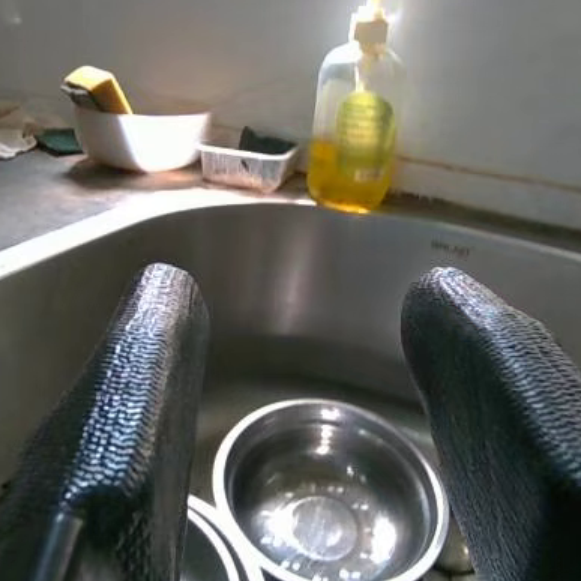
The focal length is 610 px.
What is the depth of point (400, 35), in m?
0.518
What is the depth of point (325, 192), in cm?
51.9
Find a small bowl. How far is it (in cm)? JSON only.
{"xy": [329, 494], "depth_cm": 47.5}
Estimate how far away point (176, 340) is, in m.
0.076
